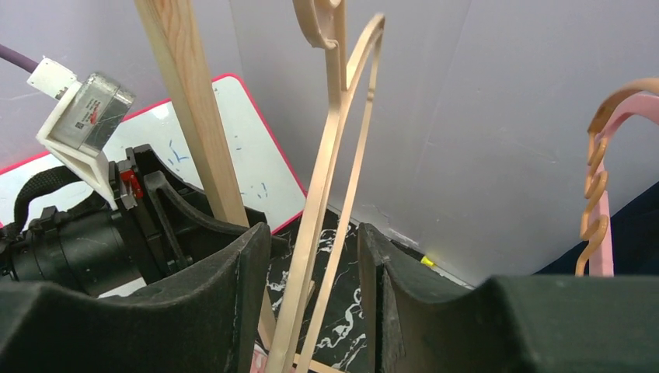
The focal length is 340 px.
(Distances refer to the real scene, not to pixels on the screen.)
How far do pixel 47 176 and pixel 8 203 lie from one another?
370 millimetres

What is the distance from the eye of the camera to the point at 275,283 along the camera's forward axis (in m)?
0.61

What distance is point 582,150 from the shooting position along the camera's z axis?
0.40 m

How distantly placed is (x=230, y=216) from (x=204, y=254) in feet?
0.12

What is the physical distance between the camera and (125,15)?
19.32 inches

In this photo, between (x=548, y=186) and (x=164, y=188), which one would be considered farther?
(x=548, y=186)

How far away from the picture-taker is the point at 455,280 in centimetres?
63.6

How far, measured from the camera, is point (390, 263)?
0.09 m

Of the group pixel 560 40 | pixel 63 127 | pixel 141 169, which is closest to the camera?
pixel 63 127

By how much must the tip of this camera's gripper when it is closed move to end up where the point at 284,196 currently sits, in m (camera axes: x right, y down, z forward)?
(-0.081, -0.005, 0.510)

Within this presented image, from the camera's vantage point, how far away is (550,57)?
0.37 meters

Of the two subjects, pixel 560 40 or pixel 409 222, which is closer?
pixel 560 40

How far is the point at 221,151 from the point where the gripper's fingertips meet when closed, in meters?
0.10

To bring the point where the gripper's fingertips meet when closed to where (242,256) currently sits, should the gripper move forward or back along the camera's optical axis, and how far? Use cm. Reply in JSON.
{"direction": "back", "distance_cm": 5.0}

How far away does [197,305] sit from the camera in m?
0.06

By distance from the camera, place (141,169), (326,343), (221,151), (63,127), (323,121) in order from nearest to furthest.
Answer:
(63,127) → (221,151) → (141,169) → (326,343) → (323,121)

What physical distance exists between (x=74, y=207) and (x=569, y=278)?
0.869ft

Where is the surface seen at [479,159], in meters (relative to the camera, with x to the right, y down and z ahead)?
(0.219, -0.045, 0.494)

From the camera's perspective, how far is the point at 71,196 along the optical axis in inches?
19.32

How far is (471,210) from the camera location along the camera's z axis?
552 millimetres

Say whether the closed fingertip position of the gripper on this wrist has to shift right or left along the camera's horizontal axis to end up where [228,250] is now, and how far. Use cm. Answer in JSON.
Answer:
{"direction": "left", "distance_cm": 2.4}

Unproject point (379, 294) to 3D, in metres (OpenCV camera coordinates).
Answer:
(0.011, 0.024, 0.077)

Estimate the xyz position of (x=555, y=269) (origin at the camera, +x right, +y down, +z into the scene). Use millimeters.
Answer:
(322, 114, 478)

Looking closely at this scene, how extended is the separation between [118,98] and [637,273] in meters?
0.47

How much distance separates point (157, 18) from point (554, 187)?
19.12 inches

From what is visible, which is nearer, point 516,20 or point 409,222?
point 516,20

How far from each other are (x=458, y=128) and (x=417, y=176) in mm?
121
